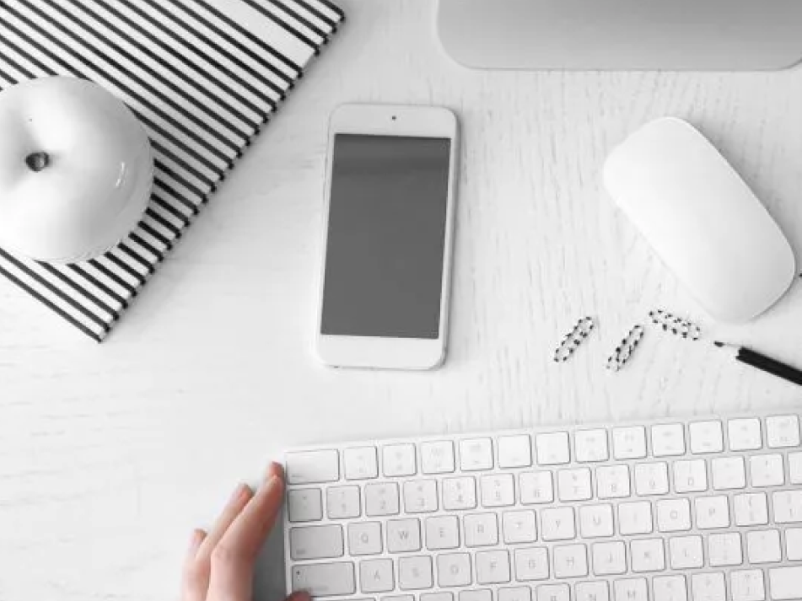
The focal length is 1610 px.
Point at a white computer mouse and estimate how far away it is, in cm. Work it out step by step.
Position in the image: (702, 220)
Edges: (632, 136), (772, 303)
Apparent size = √((772 - 632)² + (303 - 136)²) = 218 px
True size ≈ 10.6 cm
Depth = focal length · true size / apparent size = 1610 · 10.6 / 218 = 78.3 cm
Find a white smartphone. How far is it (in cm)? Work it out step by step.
Position in the image: (386, 238)
Edges: (380, 367), (394, 105)
Apparent size = √((394 - 380)² + (367 - 105)²) = 262 px
True size ≈ 12.9 cm
Depth = focal length · true size / apparent size = 1610 · 12.9 / 262 = 79.3 cm
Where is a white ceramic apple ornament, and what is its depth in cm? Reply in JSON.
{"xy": [54, 169], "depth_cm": 72.5}
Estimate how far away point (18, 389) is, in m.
0.793
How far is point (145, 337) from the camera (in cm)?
79.4
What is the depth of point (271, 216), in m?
0.800
